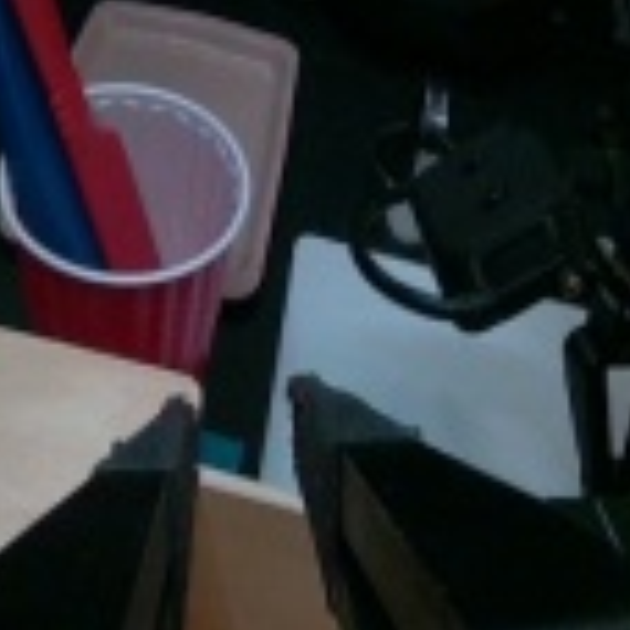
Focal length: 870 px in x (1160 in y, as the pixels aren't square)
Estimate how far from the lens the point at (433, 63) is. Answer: The camera is 572 mm from the point at (433, 63).
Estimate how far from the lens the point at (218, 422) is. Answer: The camera is 381 mm from the point at (218, 422).
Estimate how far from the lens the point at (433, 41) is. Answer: The camera is 563 mm from the point at (433, 41).
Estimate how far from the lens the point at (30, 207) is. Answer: The camera is 297 mm from the point at (30, 207).
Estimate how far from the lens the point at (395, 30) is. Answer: The camera is 567 mm from the point at (395, 30).
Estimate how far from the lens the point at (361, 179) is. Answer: The camera is 497 mm from the point at (361, 179).
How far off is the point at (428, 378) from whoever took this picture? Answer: Around 418 mm.
